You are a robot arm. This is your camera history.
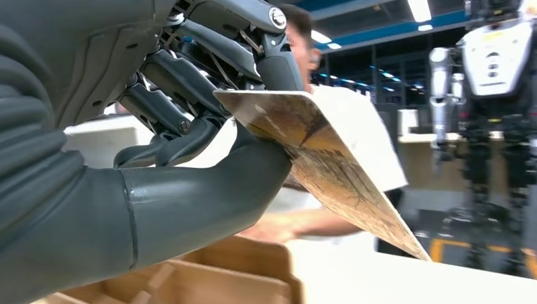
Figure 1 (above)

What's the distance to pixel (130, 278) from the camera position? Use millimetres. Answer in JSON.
{"answer_mm": 250}
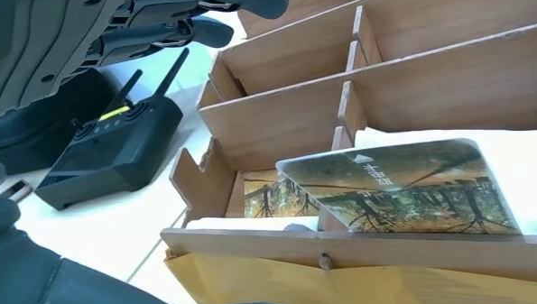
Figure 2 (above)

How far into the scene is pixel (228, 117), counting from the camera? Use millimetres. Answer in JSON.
{"answer_mm": 228}
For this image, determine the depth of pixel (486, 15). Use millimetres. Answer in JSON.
{"answer_mm": 191}
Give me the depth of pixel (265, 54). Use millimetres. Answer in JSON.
{"answer_mm": 245}
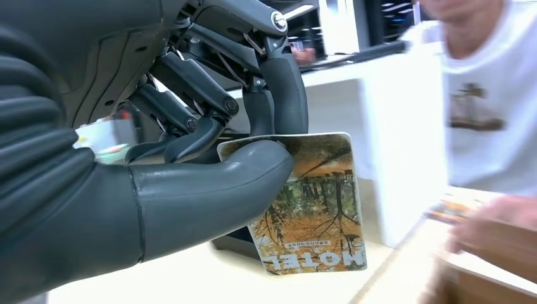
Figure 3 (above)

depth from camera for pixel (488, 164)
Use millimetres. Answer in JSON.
{"answer_mm": 671}
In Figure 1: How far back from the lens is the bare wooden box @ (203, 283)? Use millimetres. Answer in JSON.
{"answer_mm": 214}
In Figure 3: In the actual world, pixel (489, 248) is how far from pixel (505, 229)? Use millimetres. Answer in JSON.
{"answer_mm": 17}
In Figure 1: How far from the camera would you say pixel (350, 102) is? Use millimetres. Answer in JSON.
{"answer_mm": 787}
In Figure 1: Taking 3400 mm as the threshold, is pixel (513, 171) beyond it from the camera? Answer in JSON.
{"answer": false}
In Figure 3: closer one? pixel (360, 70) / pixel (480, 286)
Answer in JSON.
{"answer": "pixel (480, 286)"}
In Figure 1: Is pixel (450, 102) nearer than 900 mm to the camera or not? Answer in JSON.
{"answer": false}
